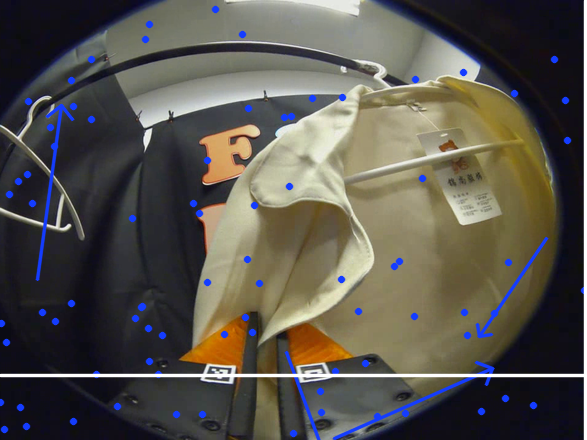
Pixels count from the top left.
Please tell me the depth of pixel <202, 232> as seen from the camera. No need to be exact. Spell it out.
sixty-five centimetres

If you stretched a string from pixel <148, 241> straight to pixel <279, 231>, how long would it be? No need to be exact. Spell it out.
seventy-four centimetres

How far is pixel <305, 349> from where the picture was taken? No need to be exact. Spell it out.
eight centimetres

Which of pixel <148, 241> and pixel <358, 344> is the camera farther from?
pixel <148, 241>

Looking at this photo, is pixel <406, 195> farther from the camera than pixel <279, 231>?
yes

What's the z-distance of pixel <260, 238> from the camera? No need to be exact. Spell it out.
eleven centimetres

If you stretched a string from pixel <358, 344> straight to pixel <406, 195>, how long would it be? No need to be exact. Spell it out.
fourteen centimetres

